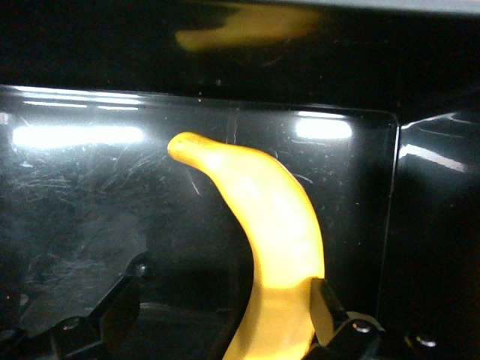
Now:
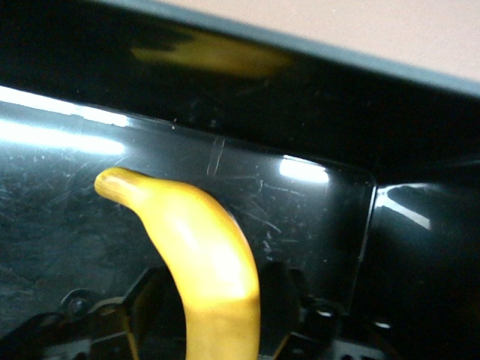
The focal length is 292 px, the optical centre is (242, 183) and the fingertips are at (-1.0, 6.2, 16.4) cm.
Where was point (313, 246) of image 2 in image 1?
[344, 191]
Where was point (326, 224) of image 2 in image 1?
[355, 169]
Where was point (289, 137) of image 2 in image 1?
[307, 91]
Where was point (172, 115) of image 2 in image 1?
[190, 89]
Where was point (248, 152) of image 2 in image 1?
[266, 113]
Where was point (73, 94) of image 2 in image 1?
[104, 84]
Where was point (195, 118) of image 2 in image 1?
[213, 88]
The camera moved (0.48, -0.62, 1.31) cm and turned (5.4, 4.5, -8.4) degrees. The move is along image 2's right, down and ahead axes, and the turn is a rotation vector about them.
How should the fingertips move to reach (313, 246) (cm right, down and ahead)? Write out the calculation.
Match in image 1: (344, 191)
Lens distortion: small
Without the rotation = (344, 191) rotated by (-5.4, -4.5, 8.4) degrees = (316, 231)
Shift in y = 231 - 246 = -15 px
Pixels from centre = 231 - 183 = 48 px
Depth = (focal length * move down - pixels from centre * move ahead) / shift = (292 * (-0.62) - 48 * 1.31) / (-15) = (-181.04 - 62.88) / (-15) = -243.92 / (-15) = 16.3 cm
Right of the camera = (x - centre x) * depth / focal length = (313 - 242) * 16.3 / 292 = 4.0 cm
Down from the camera = (y - centre y) * depth / focal length = (246 - 183) * 16.3 / 292 = 3.5 cm
From the fingertips = (right, down, depth) - fingertips = (4.0, 3.5, 16.3) - (-1.0, 6.2, 16.4) = (5.0, -2.7, -0.1) cm
Between the fingers? no
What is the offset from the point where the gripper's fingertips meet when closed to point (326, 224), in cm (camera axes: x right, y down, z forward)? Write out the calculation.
Match in image 1: (355, 169)
Lens distortion: small
Without the rotation = (355, 169) rotated by (-5.4, -4.5, 8.4) degrees = (328, 211)
Shift in y = 211 - 224 = -13 px
Pixels from centre = 211 - 183 = 28 px
Depth = (focal length * move down - pixels from centre * move ahead) / shift = (292 * (-0.62) - 28 * 1.31) / (-13) = (-181.04 - 36.68) / (-13) = -217.72 / (-13) = 16.7 cm
Right of the camera = (x - centre x) * depth / focal length = (326 - 242) * 16.7 / 292 = 4.8 cm
Down from the camera = (y - centre y) * depth / focal length = (224 - 183) * 16.7 / 292 = 2.3 cm
From the fingertips = (right, down, depth) - fingertips = (4.8, 2.3, 16.7) - (-1.0, 6.2, 16.4) = (5.8, -3.9, 0.3) cm
Between the fingers? no
